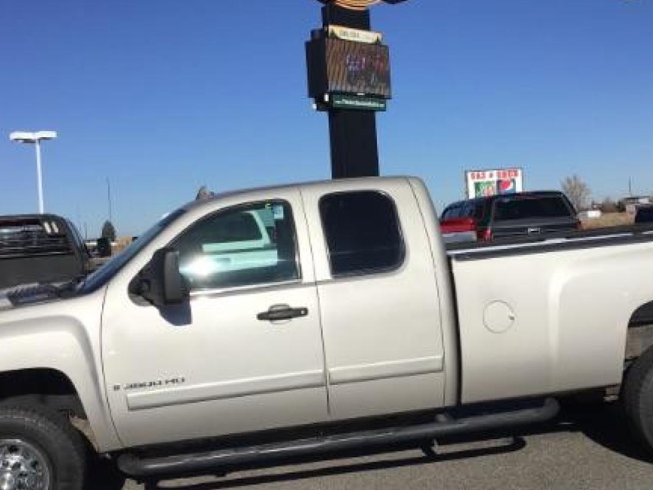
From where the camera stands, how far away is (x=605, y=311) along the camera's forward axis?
16.9 feet

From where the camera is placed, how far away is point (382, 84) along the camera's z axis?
2244 cm

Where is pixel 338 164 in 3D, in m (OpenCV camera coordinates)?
(0.32, -2.12, 21.67)

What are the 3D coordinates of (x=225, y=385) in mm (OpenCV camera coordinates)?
(-585, 812, 4808)

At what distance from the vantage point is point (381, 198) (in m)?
5.22

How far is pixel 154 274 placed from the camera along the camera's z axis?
4.64 metres

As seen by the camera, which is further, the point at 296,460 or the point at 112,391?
the point at 296,460

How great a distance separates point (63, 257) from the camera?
8.57 meters

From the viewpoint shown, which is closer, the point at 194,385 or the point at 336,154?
the point at 194,385

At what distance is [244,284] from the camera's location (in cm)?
492

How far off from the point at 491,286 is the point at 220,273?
164 centimetres

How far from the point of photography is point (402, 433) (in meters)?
4.97

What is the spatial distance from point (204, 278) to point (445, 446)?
2.26 metres

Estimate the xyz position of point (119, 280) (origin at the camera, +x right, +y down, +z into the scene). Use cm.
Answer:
(-120, 20, 487)

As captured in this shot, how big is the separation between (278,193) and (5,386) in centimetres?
202

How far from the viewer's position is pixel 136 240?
17.9ft

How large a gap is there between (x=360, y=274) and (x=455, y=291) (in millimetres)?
587

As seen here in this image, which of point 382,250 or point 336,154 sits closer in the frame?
point 382,250

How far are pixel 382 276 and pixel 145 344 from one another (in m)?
1.44

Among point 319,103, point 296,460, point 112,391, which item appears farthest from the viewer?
point 319,103

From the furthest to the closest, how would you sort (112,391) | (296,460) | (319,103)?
1. (319,103)
2. (296,460)
3. (112,391)

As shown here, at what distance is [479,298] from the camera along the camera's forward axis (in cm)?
502

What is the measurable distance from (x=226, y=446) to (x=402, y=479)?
1156mm
